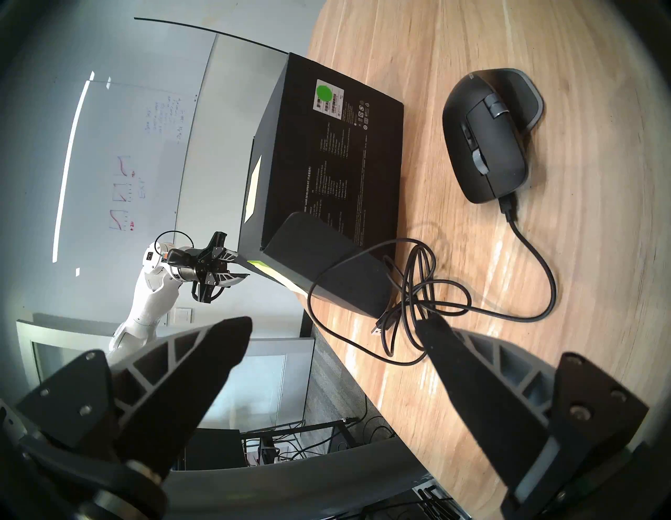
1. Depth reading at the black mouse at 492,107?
6.1 in or so.
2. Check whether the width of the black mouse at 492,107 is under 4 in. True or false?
true
